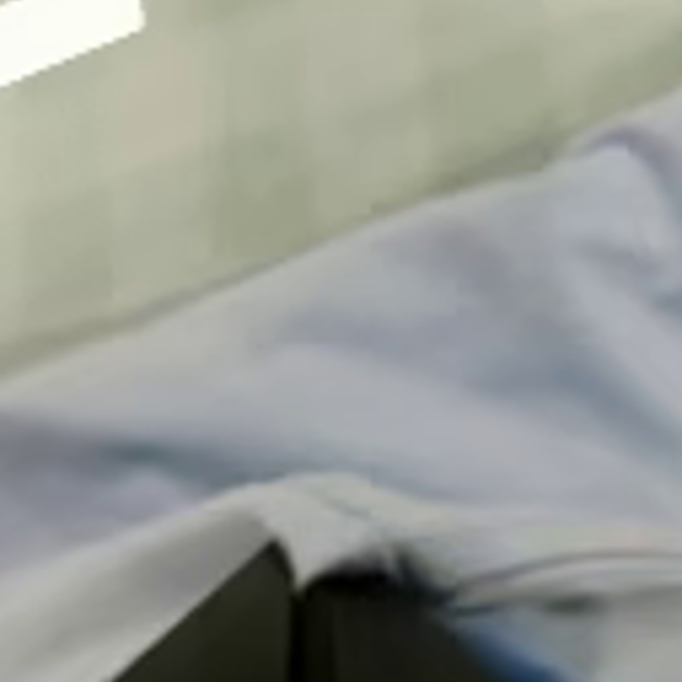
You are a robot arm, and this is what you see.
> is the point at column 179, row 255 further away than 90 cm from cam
no
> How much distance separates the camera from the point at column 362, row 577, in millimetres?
around 177 mm
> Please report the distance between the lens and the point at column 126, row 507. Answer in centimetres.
around 39 cm
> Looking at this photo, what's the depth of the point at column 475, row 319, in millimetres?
around 349 mm
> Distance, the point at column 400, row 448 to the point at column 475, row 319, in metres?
around 0.04 m
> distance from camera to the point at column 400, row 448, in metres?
around 0.35 m
